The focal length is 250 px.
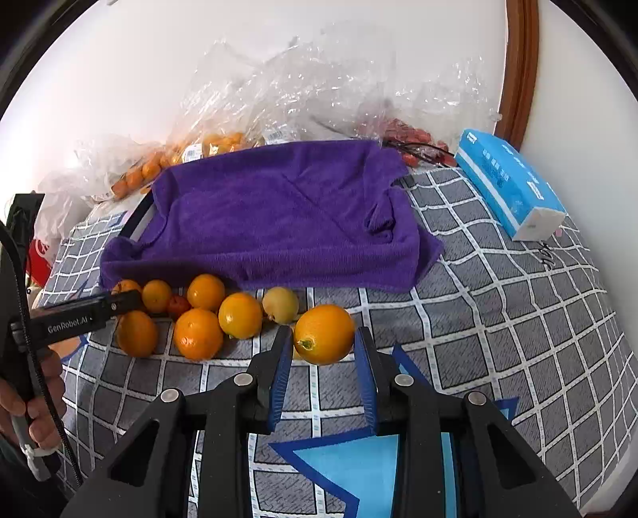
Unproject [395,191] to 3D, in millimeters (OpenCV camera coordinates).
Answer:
(67, -76, 219)

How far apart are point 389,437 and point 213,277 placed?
174 mm

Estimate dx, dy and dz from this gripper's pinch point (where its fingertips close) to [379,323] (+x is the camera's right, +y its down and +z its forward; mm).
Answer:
(38, 1, 41)

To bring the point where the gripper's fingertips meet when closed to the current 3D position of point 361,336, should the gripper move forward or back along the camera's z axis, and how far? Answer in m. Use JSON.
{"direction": "back", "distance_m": 0.027}

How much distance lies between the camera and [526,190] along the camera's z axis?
179 millimetres

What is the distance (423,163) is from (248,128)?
29.3 cm

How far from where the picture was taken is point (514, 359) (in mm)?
138

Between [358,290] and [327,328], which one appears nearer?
[327,328]

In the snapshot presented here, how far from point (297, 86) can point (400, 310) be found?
32.2 cm

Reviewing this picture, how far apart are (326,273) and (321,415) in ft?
0.34

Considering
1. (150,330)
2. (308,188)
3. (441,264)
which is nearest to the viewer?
(150,330)

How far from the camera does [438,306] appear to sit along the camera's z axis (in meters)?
0.17

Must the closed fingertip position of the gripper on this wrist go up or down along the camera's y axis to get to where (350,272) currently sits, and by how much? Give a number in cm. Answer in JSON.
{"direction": "up", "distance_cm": 3.5}

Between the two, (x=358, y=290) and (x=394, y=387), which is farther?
(x=358, y=290)

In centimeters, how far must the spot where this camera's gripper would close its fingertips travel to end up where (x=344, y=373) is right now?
4.4

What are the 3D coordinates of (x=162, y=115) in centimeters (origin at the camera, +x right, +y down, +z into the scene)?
(-34.3, -33.0, 35.8)

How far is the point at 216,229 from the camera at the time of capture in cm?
25.0

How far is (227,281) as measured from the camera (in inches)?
7.70

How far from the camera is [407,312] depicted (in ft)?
0.57

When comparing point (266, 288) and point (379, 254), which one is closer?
point (379, 254)

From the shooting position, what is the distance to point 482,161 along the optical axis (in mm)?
231

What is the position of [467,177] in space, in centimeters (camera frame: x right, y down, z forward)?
(19.2, -12.6, 27.1)

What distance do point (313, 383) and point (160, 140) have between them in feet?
1.87

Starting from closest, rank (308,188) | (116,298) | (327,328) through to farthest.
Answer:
(327,328) < (116,298) < (308,188)

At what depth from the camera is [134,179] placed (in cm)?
35.2

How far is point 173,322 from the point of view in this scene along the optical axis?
0.19 meters

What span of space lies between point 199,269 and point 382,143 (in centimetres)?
28.8
